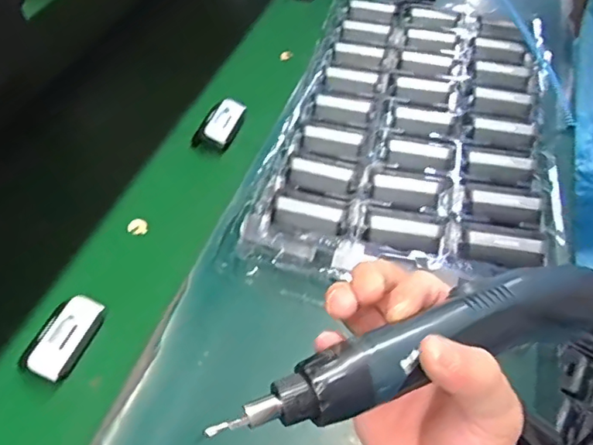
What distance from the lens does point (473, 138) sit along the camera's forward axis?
1.993 ft

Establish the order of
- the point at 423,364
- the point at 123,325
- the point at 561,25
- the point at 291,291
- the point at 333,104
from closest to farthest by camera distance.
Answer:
the point at 423,364 → the point at 291,291 → the point at 123,325 → the point at 333,104 → the point at 561,25

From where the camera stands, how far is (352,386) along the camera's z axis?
0.239 meters

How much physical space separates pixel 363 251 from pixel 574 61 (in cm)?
52.8

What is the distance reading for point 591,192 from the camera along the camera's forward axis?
850 millimetres

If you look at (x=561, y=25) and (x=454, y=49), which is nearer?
(x=454, y=49)

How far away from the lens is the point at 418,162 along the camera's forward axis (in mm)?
575

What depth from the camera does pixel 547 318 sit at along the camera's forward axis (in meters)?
0.279

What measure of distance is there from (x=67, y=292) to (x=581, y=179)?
29.46 inches

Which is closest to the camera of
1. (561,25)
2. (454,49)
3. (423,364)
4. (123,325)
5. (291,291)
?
(423,364)

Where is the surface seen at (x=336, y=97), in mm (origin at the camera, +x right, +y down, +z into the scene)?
(47, -147, 647)

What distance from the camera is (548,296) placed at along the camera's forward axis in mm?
275

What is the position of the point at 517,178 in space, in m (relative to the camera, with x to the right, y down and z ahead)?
(0.225, -0.045, 0.557)

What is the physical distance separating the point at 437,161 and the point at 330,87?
16.9cm

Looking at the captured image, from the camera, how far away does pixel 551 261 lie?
50.5 centimetres

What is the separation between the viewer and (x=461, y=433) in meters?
0.261

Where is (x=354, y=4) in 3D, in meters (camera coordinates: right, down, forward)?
(0.085, -0.314, 0.795)

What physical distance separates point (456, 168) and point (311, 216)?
6.81 inches

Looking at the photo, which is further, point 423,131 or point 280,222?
point 423,131

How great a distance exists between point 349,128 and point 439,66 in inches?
6.49

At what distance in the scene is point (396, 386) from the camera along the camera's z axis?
248mm

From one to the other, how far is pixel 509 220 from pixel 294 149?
0.231 metres

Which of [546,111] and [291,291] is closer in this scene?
[291,291]
